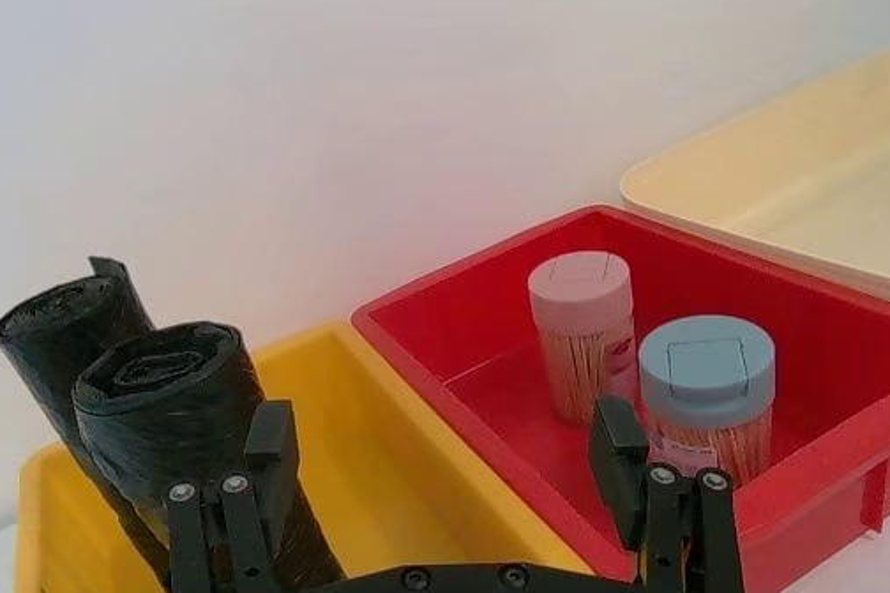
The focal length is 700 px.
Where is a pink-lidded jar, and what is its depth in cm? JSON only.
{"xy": [581, 309], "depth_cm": 34.7}
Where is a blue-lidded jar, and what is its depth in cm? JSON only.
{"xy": [705, 366], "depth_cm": 28.8}
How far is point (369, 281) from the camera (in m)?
0.472
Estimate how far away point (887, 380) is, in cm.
31.4
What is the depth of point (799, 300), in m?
0.343
